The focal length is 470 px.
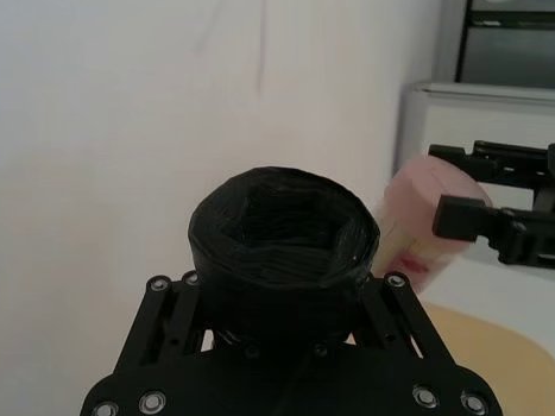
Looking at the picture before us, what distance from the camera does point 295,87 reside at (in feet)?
1.34

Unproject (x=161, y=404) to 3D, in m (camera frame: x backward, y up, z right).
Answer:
(-0.105, -0.045, -0.026)

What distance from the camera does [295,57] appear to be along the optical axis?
0.40 metres

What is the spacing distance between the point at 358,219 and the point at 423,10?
71.0 centimetres

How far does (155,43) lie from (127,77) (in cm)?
2.8

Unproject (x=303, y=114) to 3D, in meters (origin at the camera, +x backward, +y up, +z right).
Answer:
(-0.436, 0.087, 0.024)

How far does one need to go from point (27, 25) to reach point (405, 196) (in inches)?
7.11

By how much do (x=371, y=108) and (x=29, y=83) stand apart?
1.558ft

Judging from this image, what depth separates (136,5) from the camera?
24.1 cm

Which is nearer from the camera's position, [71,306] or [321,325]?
[321,325]

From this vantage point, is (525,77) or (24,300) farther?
(525,77)

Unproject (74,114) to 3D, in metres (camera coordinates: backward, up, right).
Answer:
(-0.223, 0.046, -0.099)

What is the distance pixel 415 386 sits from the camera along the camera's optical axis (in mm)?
112

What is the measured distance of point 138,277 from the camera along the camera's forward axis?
28.8 centimetres

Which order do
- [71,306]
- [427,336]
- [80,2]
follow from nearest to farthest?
[427,336], [80,2], [71,306]

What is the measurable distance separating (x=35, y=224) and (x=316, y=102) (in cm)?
30.3

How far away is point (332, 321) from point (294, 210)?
0.121 ft

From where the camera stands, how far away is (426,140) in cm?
74.3

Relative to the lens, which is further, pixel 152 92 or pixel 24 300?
pixel 152 92

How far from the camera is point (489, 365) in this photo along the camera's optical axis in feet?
1.42

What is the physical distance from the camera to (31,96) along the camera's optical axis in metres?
0.20

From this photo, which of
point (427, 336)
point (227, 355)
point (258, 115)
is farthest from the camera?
point (258, 115)

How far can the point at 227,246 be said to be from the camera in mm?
134
